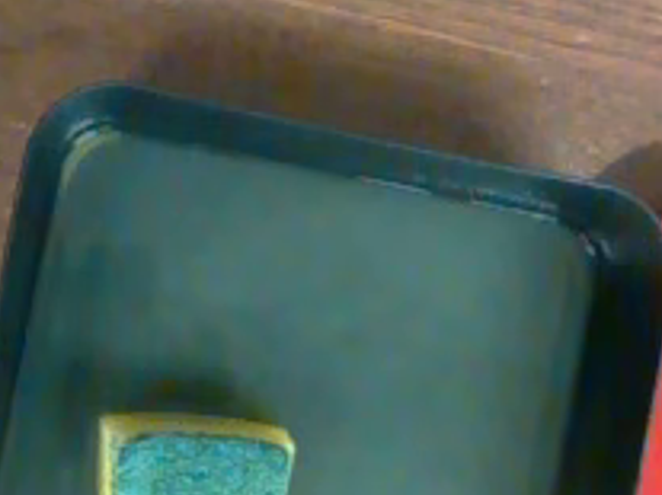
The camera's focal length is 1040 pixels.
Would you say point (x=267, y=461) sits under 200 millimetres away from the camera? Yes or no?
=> No.
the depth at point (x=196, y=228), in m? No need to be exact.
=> 0.32 metres.
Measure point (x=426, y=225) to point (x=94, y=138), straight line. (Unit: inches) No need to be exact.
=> 4 inches.
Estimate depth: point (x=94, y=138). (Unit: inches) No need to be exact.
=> 12 inches.
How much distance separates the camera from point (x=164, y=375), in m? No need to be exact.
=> 0.32 metres.
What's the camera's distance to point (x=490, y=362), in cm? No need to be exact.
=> 34 centimetres.
